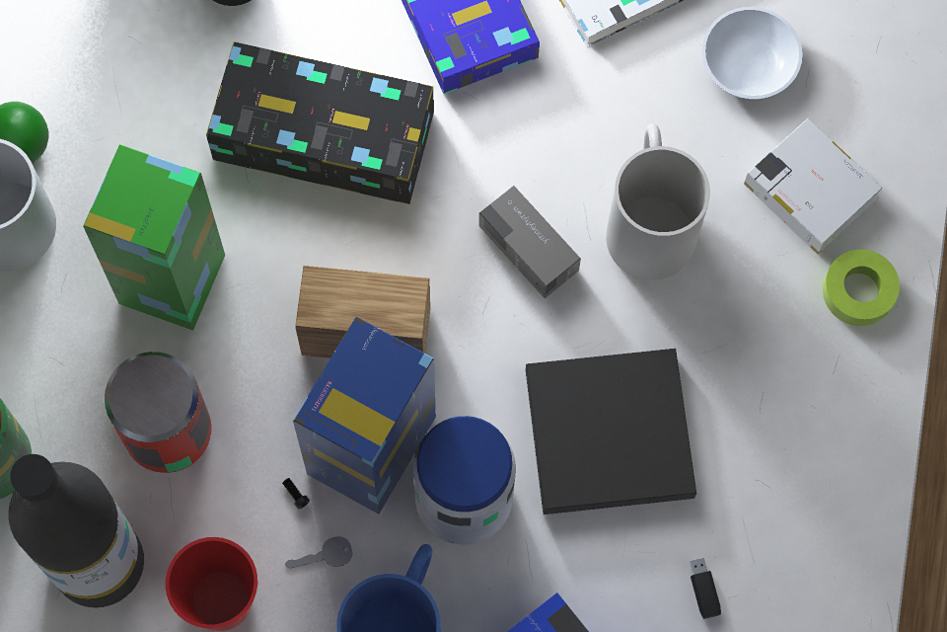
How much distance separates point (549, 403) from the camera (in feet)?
6.115

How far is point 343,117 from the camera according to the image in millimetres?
1898

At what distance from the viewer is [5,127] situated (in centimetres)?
189.5

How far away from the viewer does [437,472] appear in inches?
68.39

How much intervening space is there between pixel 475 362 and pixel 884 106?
42.8 centimetres

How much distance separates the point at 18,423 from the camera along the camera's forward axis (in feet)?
6.026

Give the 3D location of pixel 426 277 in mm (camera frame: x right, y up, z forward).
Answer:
(-38, 31, 1831)

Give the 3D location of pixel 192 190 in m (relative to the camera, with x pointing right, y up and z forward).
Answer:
(-0.216, 0.097, 1.732)

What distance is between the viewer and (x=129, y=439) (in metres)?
1.772

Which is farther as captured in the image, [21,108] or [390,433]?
[21,108]

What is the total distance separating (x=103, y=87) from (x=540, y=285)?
425 millimetres

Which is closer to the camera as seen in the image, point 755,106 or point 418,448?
point 418,448

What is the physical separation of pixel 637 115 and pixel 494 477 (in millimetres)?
398

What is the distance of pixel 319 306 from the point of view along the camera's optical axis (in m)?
1.823

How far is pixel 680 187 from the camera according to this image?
1.895 meters

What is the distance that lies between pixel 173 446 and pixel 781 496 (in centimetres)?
50.2

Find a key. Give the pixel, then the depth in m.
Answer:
[327, 554], 1.841 m

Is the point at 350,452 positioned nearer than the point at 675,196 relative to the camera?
Yes

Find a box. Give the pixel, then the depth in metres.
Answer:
[156,236], 1.720 metres
